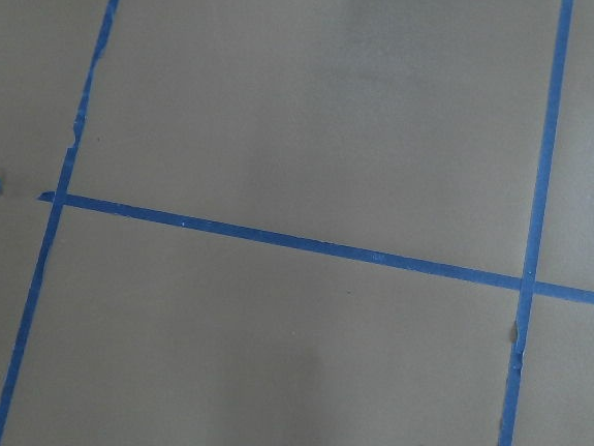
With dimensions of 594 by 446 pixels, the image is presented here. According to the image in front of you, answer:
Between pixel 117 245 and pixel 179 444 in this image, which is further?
pixel 117 245

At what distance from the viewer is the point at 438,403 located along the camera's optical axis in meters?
0.378

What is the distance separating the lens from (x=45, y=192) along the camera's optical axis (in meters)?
0.425

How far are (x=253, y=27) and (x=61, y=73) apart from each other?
18.0cm

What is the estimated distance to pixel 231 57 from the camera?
1.412ft

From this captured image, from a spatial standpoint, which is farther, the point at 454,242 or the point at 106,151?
the point at 106,151

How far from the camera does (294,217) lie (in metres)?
0.407

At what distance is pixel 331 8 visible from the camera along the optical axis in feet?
1.411

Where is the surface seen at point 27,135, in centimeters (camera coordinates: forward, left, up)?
(43.4, 24.2, 7.9)

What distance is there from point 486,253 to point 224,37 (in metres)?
0.295

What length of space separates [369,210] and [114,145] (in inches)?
9.12

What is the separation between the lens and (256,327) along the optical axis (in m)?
0.397

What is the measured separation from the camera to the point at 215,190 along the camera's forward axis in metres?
0.415

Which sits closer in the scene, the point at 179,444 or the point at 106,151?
the point at 179,444

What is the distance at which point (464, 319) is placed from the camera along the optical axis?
1.264 feet

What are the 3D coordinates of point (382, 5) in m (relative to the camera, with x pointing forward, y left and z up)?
(0.427, -0.077, 0.194)

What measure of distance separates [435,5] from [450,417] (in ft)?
1.150

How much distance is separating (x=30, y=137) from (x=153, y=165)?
0.117 m

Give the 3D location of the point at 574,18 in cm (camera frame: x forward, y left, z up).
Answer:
(41.3, -24.2, 17.9)

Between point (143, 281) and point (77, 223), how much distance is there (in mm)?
79

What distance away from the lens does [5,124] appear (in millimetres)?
437
